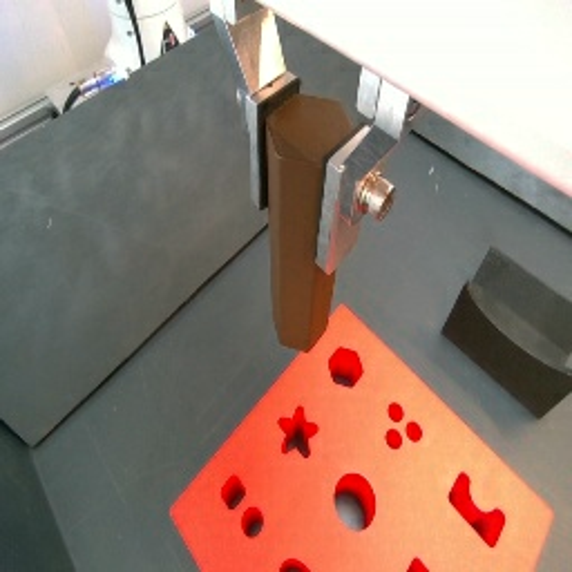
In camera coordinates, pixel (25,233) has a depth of 35.5 cm.
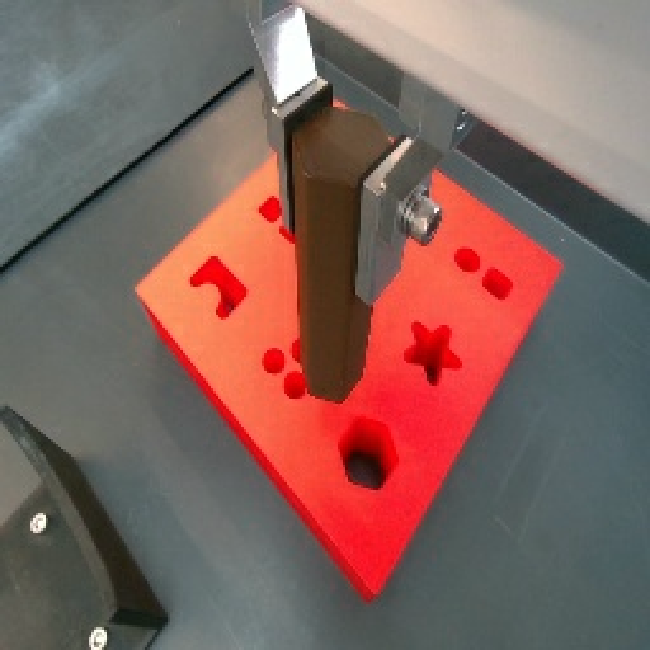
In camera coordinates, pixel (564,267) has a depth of 35.7 cm.
